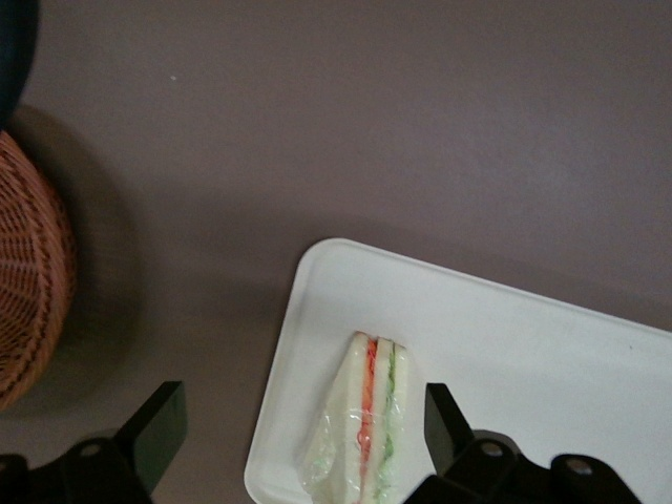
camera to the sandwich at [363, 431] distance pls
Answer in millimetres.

315 millimeters

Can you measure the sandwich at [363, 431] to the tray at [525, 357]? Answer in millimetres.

149 millimeters

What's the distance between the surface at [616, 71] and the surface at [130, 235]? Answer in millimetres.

405 millimeters

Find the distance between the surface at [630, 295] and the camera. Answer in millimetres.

326 millimeters

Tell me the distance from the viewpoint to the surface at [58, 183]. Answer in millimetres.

345 millimeters

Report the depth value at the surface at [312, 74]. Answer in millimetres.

315 millimeters

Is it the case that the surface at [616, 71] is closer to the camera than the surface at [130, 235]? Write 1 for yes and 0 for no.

1

